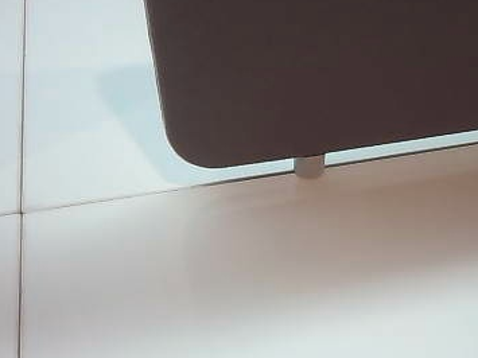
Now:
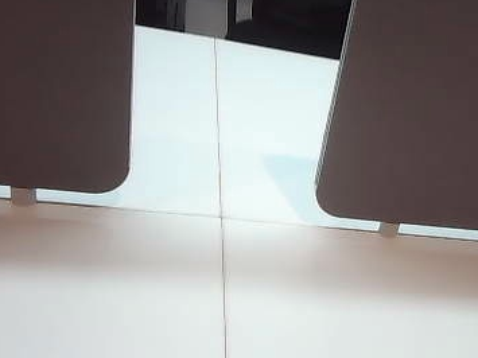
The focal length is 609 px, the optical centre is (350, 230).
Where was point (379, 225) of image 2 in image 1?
[293, 162]
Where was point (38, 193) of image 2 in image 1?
out of view
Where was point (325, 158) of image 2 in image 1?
[158, 80]
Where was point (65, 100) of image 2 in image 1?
out of view
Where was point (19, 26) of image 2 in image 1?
out of view
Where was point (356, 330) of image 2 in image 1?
out of view
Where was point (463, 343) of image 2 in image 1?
out of view
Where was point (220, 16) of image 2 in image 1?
out of view
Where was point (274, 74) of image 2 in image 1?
out of view
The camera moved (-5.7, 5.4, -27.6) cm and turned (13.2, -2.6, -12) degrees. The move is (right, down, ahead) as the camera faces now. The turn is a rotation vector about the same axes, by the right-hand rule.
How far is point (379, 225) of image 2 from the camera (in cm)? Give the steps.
Match in image 1: (293, 162)
Lens distortion: small
With the camera's turn undone = (293, 162) rotated by (-13.2, 2.6, 12) degrees = (321, 294)
Shift in y = 294 - 225 = 69 px
Pixels from centre = 294 - 230 = 64 px
Depth = (focal length × move down - pixels from centre × move ahead) / shift = (609 × 5.4 - 64 × (-27.6)) / 69 = (3288.6 - (-1766.4)) / 69 = 5055 / 69 = 73.3 cm
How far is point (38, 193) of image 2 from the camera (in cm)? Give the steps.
Match in image 1: out of view, so can't triangulate
Depth ≈ 65.5 cm
